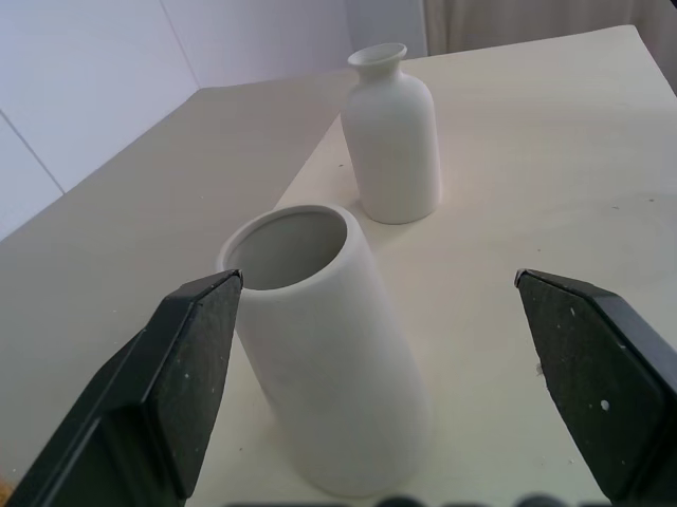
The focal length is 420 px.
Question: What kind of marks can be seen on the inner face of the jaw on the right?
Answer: Small pale specks.

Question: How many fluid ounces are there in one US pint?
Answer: There are 16 US fluid ounces in one US pint.

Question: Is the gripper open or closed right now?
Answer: It's open.

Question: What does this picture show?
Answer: Two white vases stand on a pale surface, with the black jaws of a gripper at the left and right edges of the view.

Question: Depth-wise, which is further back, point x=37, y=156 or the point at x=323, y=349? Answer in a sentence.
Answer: Of the two, point x=37, y=156 and the point at x=323, y=349, the farther is point x=37, y=156.

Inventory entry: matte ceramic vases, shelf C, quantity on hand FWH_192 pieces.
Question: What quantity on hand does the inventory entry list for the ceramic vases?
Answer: The entry lists FWH_192 pieces on hand.

